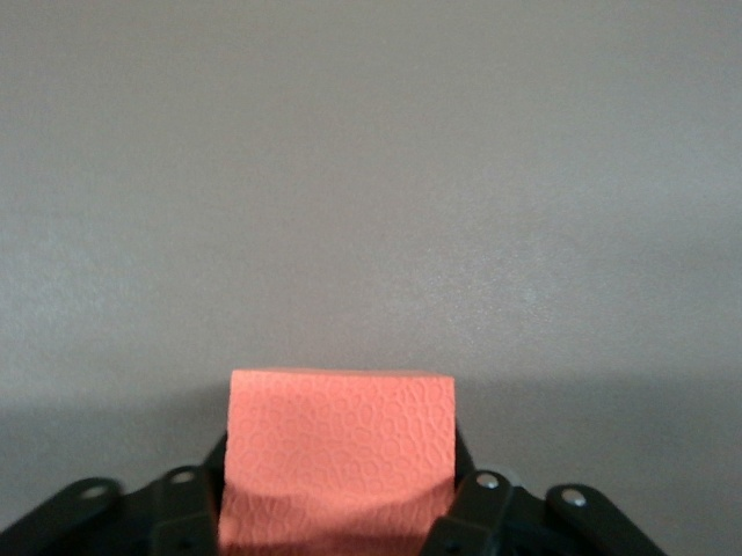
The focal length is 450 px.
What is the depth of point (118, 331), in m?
0.167
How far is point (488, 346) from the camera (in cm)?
18.0
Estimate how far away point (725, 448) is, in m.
0.183
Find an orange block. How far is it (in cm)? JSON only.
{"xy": [339, 463], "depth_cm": 11.5}
